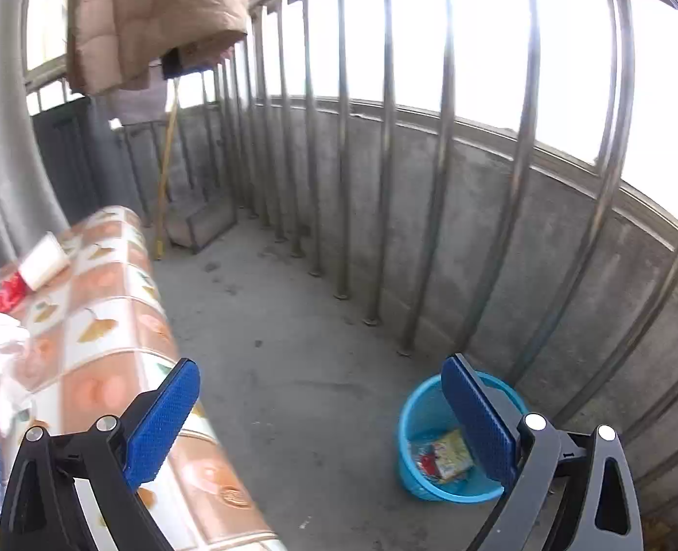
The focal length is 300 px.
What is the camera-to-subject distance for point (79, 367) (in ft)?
0.631

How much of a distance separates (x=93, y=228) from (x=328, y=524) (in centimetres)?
75.8

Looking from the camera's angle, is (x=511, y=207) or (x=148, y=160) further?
(x=148, y=160)

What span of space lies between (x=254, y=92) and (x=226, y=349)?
974mm

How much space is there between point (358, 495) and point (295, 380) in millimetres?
345

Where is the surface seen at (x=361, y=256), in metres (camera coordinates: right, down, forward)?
(0.077, -0.066, 1.013)

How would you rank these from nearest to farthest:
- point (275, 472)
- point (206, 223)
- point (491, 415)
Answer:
point (491, 415)
point (275, 472)
point (206, 223)

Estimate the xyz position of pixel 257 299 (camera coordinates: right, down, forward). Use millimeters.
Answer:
(-277, 83, 994)

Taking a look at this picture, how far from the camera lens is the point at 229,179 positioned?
1.595 meters

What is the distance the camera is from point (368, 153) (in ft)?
2.674

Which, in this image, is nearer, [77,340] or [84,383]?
[84,383]

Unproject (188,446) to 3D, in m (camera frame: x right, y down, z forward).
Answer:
(-0.116, 0.135, 0.185)

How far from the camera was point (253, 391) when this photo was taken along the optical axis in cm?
71.2

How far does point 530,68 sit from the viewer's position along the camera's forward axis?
28.3 centimetres

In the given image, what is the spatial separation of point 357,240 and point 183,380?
0.937 metres

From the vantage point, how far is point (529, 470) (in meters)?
0.046

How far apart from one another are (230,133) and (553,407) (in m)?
1.738

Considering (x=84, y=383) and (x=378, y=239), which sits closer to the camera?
(x=84, y=383)

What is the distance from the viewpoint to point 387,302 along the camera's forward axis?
0.977m

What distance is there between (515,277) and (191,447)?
0.667m

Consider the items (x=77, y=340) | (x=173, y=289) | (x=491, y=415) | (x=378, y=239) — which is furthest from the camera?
(x=173, y=289)

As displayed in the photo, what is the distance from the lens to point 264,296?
1.009 m

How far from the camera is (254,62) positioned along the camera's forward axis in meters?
0.901
